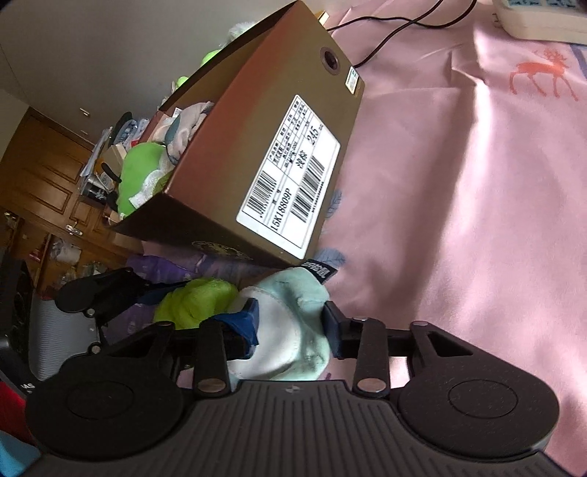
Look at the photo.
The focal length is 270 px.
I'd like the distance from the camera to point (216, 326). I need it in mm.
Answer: About 83 mm.
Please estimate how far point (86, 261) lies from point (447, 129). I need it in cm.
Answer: About 257.7 cm.
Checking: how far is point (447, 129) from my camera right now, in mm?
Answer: Close to 153 mm.
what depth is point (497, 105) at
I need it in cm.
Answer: Maybe 12.9 cm.
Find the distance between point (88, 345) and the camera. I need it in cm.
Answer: It's 15.0 cm away.
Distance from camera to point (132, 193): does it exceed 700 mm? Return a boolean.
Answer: False
